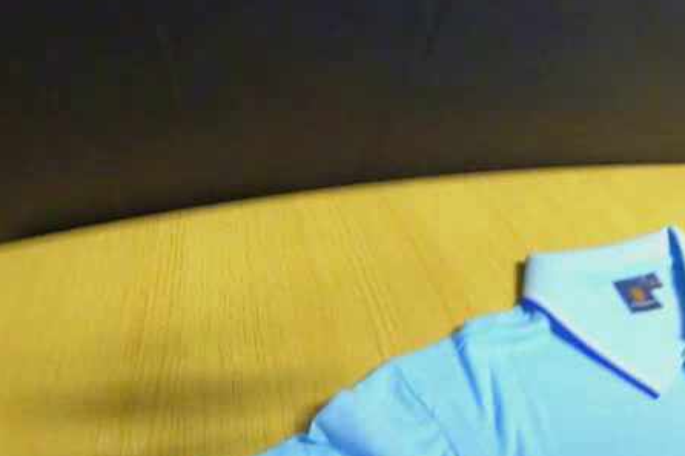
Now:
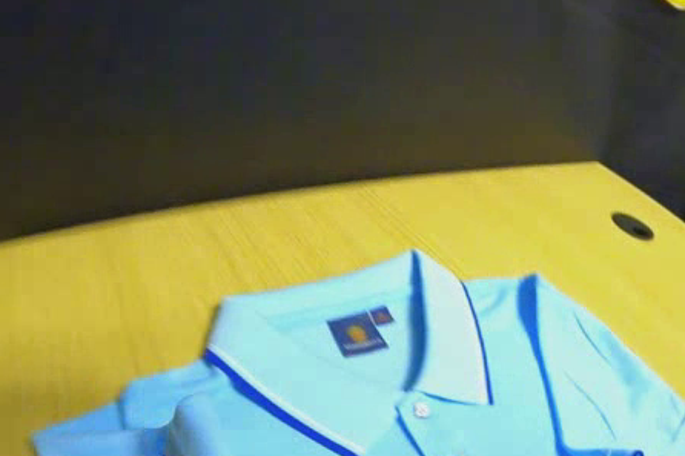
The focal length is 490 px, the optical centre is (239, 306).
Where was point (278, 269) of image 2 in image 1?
[557, 235]
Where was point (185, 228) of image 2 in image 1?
[463, 194]
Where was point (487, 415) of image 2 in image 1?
out of view
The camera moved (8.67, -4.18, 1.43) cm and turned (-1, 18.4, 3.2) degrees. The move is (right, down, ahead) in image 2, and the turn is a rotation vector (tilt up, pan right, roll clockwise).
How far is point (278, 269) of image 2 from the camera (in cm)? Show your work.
Same point in image 1: (557, 235)
Lens distortion: too large to triangulate
Depth by eye ~ 31.6 cm
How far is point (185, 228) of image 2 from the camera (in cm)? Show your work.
Same point in image 1: (463, 194)
Lens distortion: too large to triangulate
Depth by eye ~ 34.5 cm
